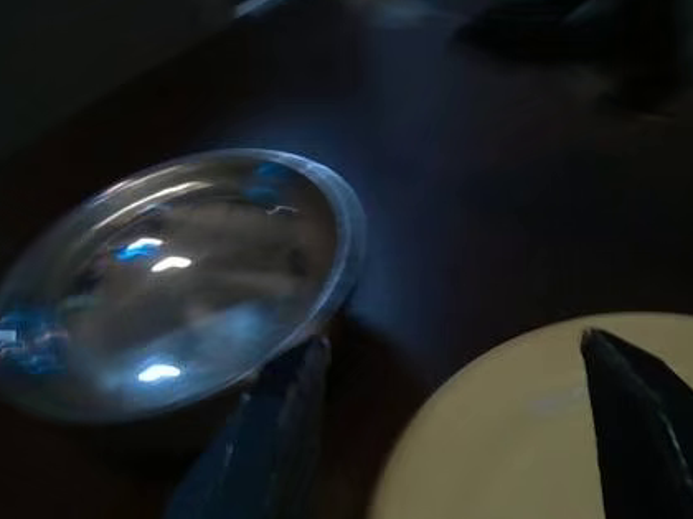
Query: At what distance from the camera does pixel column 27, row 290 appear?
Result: 30.3 centimetres
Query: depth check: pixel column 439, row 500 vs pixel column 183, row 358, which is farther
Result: Pixel column 183, row 358
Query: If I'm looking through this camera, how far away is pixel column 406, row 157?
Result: 43.0 centimetres
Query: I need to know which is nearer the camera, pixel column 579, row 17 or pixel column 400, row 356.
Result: Pixel column 579, row 17
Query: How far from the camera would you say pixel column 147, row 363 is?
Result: 29.2 centimetres
